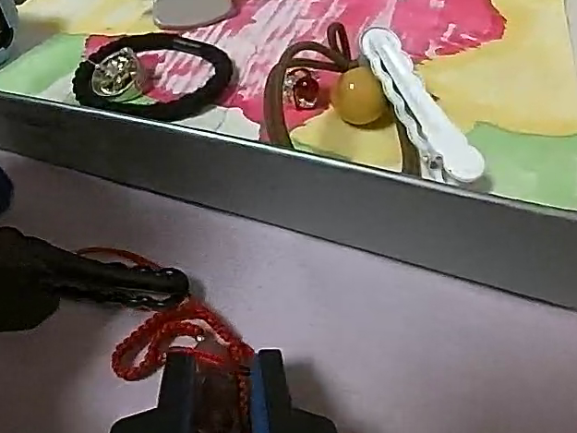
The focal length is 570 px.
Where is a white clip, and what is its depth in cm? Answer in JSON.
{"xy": [418, 116], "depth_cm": 15.1}
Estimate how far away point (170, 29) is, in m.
0.223
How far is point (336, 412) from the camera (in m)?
0.122
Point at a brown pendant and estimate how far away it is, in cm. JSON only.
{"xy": [222, 398], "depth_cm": 12.3}
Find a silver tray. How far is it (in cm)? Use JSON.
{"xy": [303, 213], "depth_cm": 14.3}
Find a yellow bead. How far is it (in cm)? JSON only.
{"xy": [354, 93], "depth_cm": 16.8}
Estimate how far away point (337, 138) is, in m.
0.173
